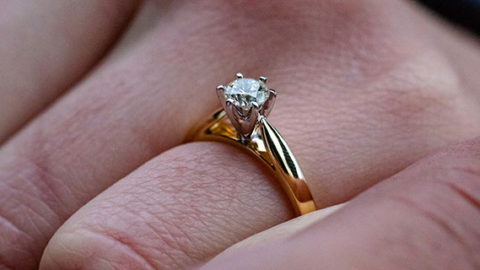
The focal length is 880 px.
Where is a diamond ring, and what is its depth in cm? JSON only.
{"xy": [256, 134], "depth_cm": 10.2}
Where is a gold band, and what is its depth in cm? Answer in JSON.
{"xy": [265, 152], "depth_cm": 10.2}
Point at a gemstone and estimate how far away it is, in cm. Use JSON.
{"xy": [246, 93], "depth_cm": 10.2}
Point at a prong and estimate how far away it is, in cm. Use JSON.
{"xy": [249, 121], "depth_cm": 10.2}
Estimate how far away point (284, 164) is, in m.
0.101
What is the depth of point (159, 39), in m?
0.117
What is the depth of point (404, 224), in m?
0.081
